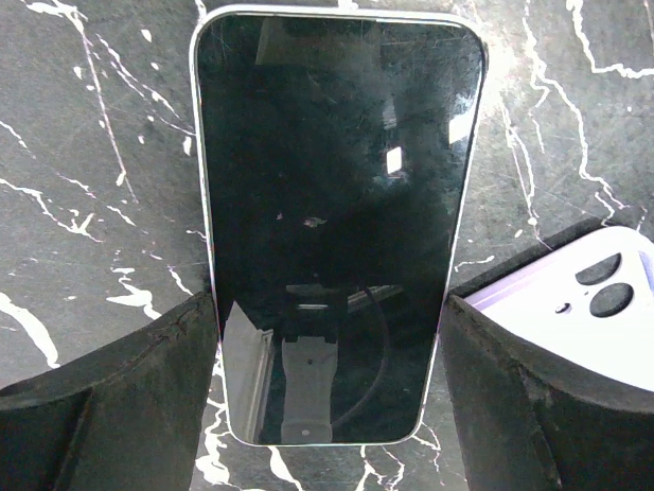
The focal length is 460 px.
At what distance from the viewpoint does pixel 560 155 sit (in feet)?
0.431

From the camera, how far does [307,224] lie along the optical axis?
0.130 metres

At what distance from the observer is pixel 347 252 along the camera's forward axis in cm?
13.4

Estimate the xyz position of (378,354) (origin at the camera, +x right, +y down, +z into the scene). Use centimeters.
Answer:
(1.7, 3.6, 15.3)

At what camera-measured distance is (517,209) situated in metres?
0.140

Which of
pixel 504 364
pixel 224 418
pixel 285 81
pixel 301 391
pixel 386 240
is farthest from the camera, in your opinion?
pixel 224 418

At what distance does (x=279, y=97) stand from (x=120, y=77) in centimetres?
3.9

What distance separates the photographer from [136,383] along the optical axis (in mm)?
86

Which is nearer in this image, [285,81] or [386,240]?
[285,81]

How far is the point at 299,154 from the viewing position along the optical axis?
12.0 cm

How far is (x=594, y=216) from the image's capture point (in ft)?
0.469

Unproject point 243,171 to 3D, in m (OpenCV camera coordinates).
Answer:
(-0.022, -0.020, 0.122)

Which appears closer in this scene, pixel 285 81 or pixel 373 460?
pixel 285 81

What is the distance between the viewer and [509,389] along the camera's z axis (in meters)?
0.088

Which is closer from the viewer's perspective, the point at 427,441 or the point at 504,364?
the point at 504,364

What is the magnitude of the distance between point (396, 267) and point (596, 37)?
3.15 inches

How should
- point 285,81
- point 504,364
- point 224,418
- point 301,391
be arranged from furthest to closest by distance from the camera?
point 224,418, point 301,391, point 285,81, point 504,364

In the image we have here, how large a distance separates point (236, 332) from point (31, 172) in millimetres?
73

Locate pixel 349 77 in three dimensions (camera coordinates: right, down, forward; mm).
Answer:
(5, -41, 112)

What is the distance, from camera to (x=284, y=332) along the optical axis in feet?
0.483

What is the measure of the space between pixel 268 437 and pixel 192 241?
82 millimetres

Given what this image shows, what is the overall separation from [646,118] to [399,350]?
0.101m
